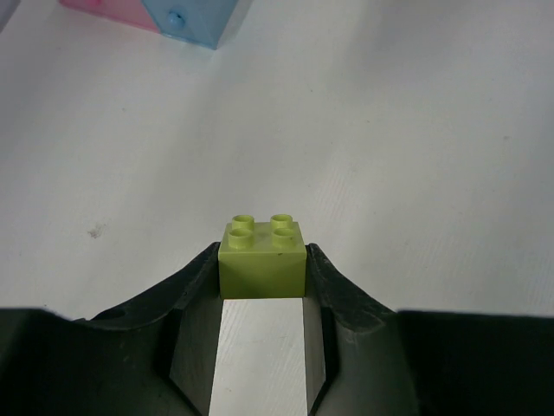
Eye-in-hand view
Is the yellow-green lego small enough across to fit a 3 inches opening?
a. No
b. Yes

b.

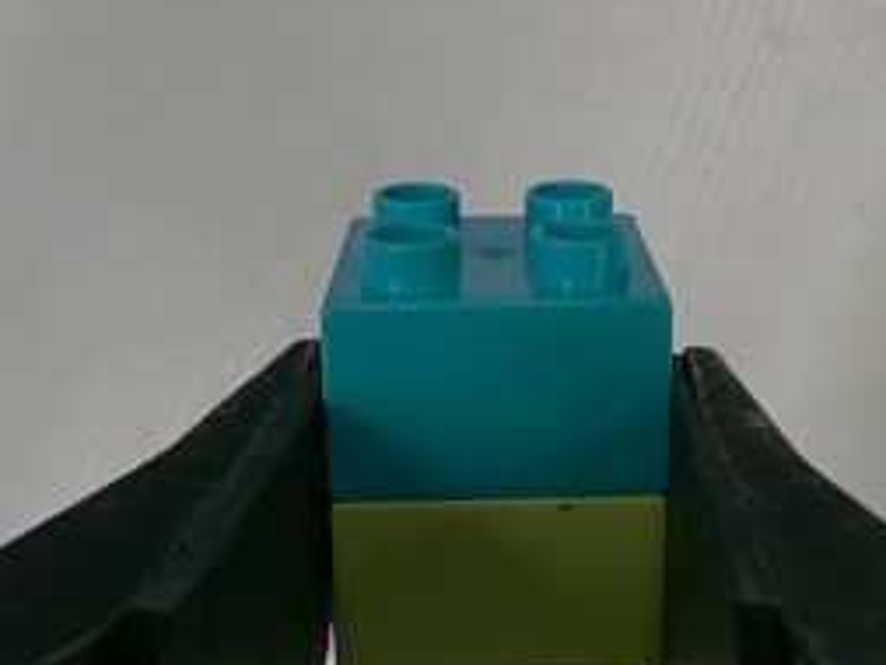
Is the cyan lego located at (499, 344) small enough across to fit a 2.9 inches opening?
a. Yes
b. No

a.

